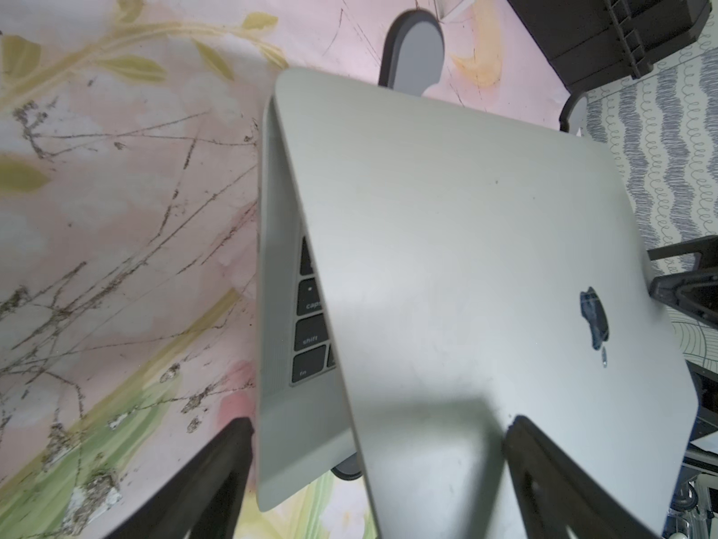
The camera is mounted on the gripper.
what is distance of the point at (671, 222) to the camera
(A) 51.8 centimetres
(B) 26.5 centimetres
A

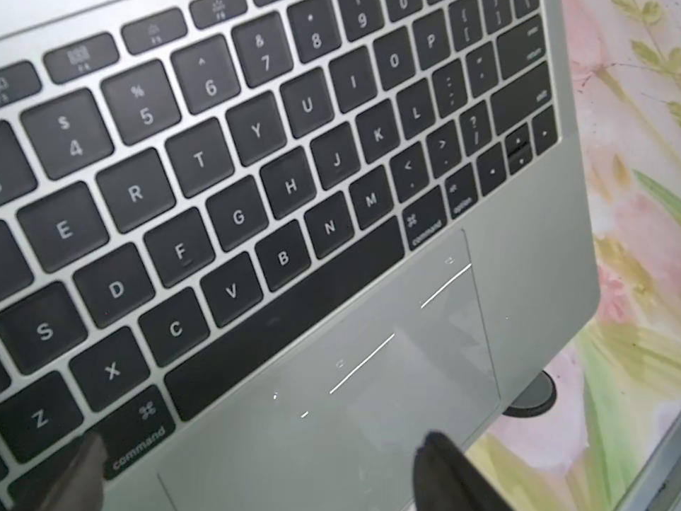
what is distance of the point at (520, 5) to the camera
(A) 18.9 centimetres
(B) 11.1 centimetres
A

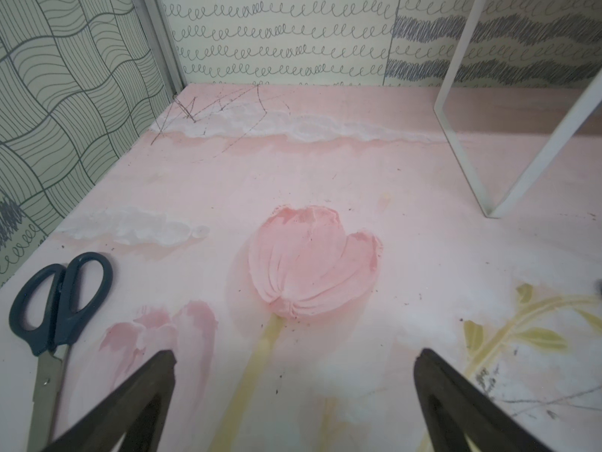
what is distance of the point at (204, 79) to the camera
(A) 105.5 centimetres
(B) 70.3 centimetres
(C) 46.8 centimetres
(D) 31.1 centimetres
C

